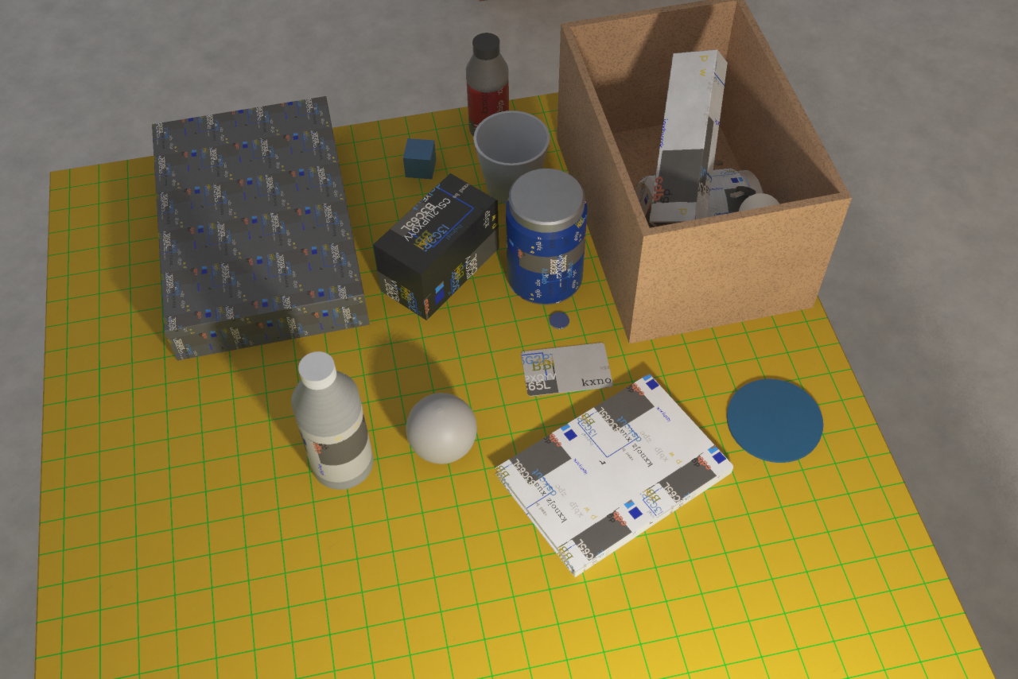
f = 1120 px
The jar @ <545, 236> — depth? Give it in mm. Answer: 1086
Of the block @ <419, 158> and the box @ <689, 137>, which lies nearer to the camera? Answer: box
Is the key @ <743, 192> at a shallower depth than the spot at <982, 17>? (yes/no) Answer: yes
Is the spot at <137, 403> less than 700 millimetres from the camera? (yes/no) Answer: no
